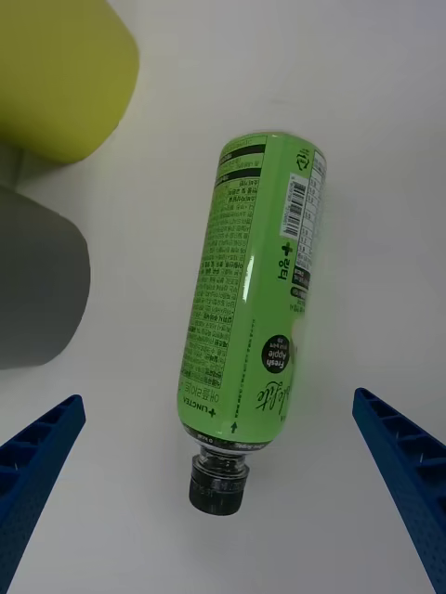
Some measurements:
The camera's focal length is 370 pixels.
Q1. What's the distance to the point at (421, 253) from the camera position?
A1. about 0.202 m

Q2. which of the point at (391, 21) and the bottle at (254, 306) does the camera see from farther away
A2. the point at (391, 21)

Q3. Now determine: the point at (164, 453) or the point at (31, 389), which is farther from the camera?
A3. the point at (31, 389)

